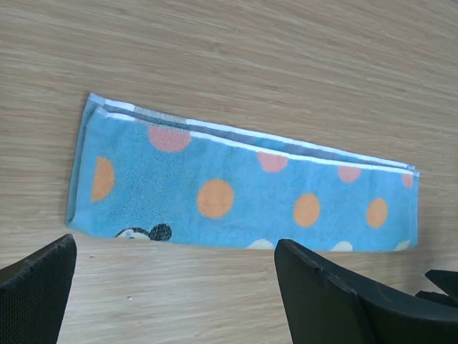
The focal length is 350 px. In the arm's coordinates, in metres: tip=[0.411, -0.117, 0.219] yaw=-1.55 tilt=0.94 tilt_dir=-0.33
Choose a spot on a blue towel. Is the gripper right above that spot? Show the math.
Blue towel: pixel (156, 176)
Spot straight below the gripper: (93, 217)
Gap right in the picture ~ 0.063 m
Gap up in the picture ~ 0.040 m
Picture right, in the arm's axes = (cos(yaw), sin(yaw)) = (cos(-1.55), sin(-1.55)) = (0.021, -1.000)
Picture up, in the arm's axes = (-sin(yaw), cos(yaw)) = (1.000, 0.021)
Move = gap right * picture right + gap up * picture up = 0.063 * (0.021, -1.000) + 0.040 * (1.000, 0.021) = (0.041, -0.062) m
New position = tip + move = (0.411, -0.117) + (0.041, -0.062) = (0.452, -0.179) m
Distance to move = sqrt(0.041**2 + (-0.062)**2) = 0.074 m
Lined up (within 0.02 m)? 0.074 >= 0.02, so no
